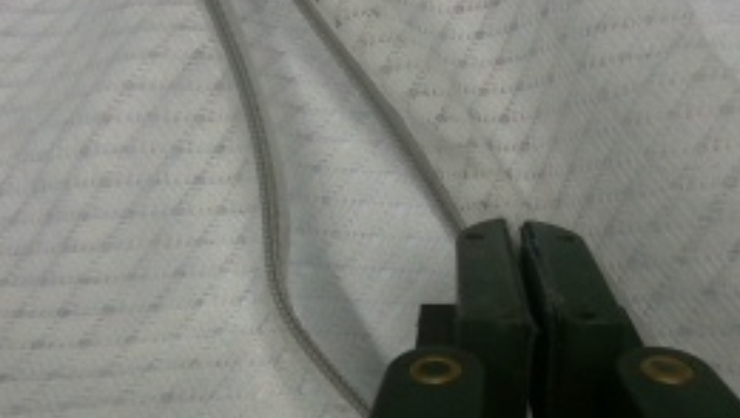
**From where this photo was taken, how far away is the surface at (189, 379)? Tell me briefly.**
About 0.101 metres.

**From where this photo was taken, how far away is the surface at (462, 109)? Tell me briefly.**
About 0.132 metres.

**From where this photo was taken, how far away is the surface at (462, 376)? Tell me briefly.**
About 0.067 metres.

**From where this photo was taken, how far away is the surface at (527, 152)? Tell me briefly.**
About 0.127 metres.

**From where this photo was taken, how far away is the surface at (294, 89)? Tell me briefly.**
About 0.133 metres.

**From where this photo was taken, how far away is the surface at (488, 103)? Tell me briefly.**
About 0.132 metres.

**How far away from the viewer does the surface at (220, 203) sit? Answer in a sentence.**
Its depth is about 0.114 metres.

